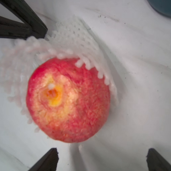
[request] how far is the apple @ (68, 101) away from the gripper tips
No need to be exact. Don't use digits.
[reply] fifty-five millimetres
